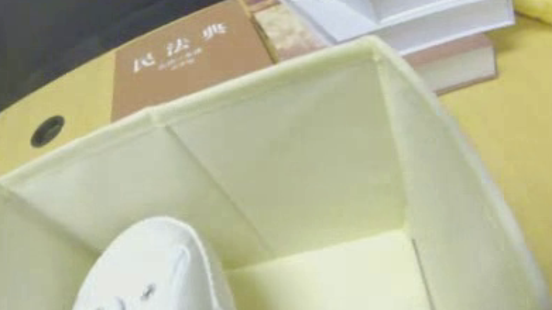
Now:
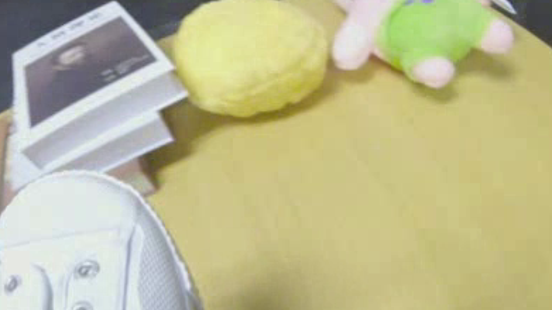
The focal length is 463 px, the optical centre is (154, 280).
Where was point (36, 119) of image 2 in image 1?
out of view
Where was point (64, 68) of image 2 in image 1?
out of view
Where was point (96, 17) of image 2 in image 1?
out of view
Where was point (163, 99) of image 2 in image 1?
out of view
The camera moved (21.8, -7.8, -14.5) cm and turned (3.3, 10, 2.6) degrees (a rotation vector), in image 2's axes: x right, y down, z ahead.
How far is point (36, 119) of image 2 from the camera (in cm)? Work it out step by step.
Match in image 1: out of view, so can't triangulate
Estimated depth ≈ 43.3 cm
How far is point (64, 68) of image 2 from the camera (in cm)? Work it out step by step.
Match in image 1: out of view, so can't triangulate
Estimated depth ≈ 48.0 cm
